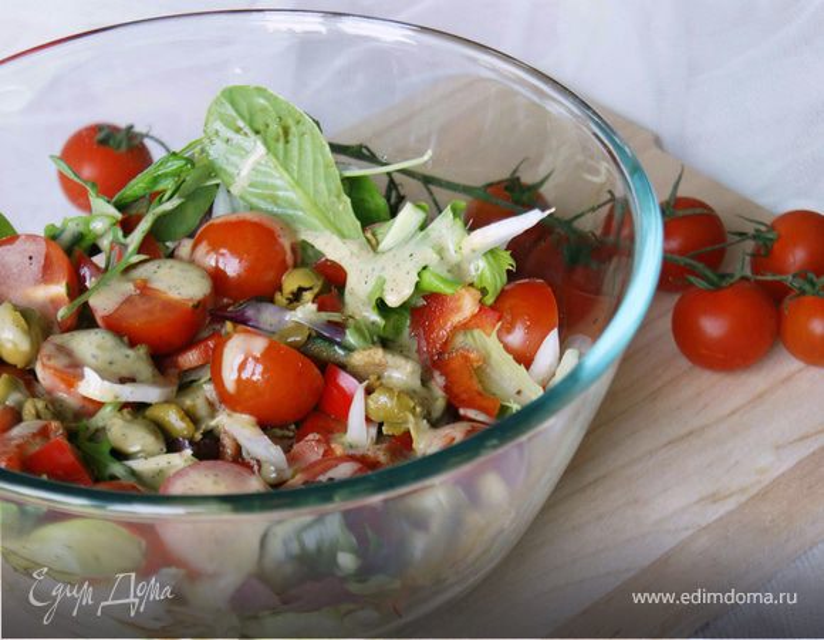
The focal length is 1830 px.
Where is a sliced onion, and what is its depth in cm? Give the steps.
Location: (277, 319)
Edges: (213, 309), (344, 330)
Size in pixels = √((344 - 213)² + (330 - 309)²) = 133 px
True size ≈ 3.4 cm
Distance from the camera = focal length · true size / size in pixels = 1830 · 3.4 / 133 = 46.8 cm
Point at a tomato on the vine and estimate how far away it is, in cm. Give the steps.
Location: (725, 326)
Edges: (672, 330), (777, 320)
Size in pixels = √((777 - 672)² + (330 - 320)²) = 105 px
True size ≈ 3.0 cm
Distance from the camera = focal length · true size / size in pixels = 1830 · 3.0 / 105 = 52.3 cm
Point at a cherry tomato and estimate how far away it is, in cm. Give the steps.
Location: (155, 305)
Edges: (93, 310), (210, 299)
Size in pixels = √((210 - 93)² + (310 - 299)²) = 118 px
True size ≈ 3.1 cm
Distance from the camera = focal length · true size / size in pixels = 1830 · 3.1 / 118 = 48.1 cm
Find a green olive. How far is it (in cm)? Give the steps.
Location: (135, 435)
Edges: (107, 424), (165, 450)
Size in pixels = √((165 - 107)² + (450 - 424)²) = 64 px
True size ≈ 1.5 cm
Distance from the camera = focal length · true size / size in pixels = 1830 · 1.5 / 64 = 42.9 cm
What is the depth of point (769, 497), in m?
0.482
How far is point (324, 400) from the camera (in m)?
0.462
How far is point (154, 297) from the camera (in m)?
0.472
